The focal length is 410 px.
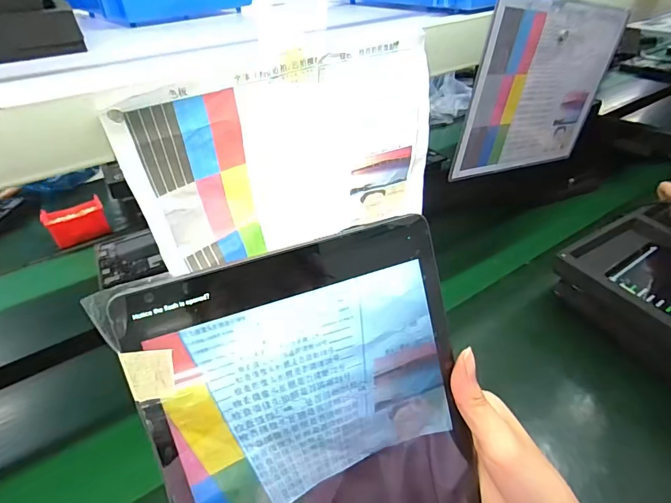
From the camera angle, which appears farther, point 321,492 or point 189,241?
point 321,492

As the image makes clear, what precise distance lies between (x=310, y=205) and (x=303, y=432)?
0.844ft

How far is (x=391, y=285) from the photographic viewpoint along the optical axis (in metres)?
0.227

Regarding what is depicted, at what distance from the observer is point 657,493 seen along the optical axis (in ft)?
1.982

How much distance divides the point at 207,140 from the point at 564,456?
21.54 inches

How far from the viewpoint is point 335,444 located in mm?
228

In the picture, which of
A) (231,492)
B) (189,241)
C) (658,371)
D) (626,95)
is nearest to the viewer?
(231,492)

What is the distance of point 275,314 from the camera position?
213mm

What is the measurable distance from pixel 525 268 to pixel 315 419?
736mm

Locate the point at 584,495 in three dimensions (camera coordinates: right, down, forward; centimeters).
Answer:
(29.4, 28.9, 48.5)

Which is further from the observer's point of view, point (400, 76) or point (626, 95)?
point (626, 95)

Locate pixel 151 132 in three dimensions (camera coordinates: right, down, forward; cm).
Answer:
(-13.6, -8.8, 30.7)

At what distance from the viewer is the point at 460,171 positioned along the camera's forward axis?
1.749 feet

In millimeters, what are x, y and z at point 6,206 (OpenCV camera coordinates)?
(-845, -115, 1070)

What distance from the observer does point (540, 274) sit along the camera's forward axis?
0.803m

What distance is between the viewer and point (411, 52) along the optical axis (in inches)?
15.39

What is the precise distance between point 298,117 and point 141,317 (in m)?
0.234

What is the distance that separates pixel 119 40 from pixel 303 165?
0.893 ft

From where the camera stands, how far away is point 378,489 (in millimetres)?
426

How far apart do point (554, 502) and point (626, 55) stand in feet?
7.521

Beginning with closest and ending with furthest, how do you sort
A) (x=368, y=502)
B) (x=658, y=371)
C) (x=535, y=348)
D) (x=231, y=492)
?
(x=231, y=492) → (x=368, y=502) → (x=658, y=371) → (x=535, y=348)

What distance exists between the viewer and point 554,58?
523 mm

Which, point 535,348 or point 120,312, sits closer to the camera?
point 120,312
